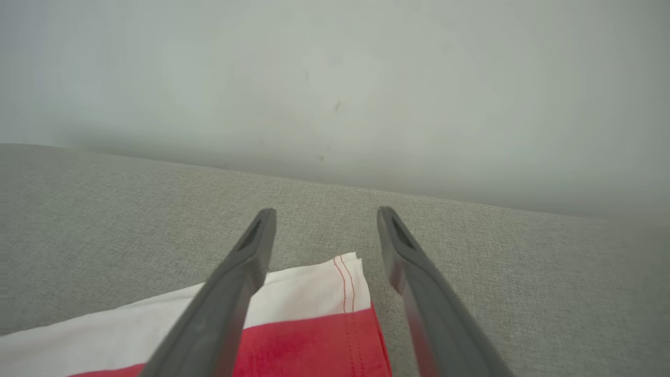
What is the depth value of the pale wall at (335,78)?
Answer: 26.7 centimetres.
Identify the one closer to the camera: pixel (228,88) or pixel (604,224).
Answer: Pixel (604,224).
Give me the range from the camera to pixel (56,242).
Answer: 20.7 centimetres.
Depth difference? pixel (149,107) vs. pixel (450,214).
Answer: 15.6 centimetres.
